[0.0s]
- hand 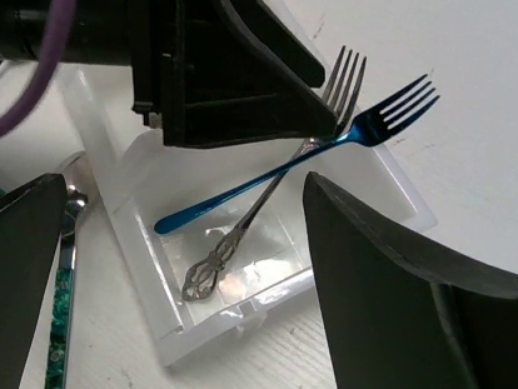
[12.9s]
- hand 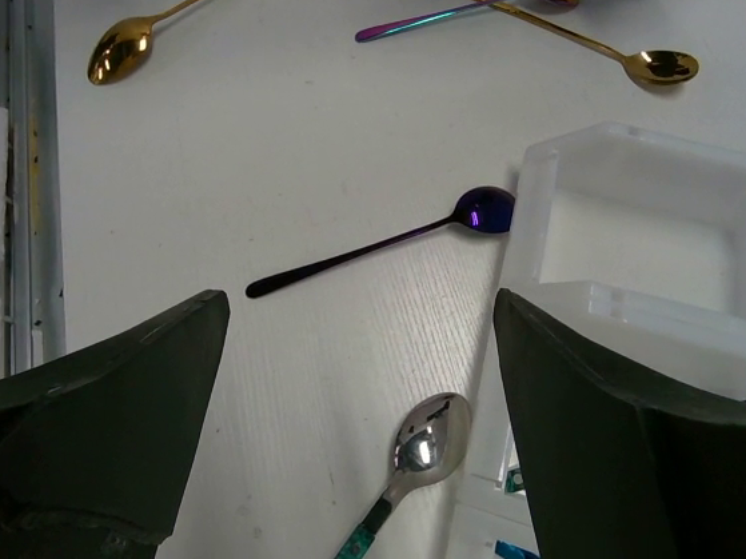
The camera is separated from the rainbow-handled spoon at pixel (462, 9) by 45.9 cm.
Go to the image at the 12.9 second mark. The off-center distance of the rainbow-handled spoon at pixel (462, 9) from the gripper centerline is 7.5 cm to the right.
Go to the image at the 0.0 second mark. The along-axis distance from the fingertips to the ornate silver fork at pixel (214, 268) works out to 6.3 cm.
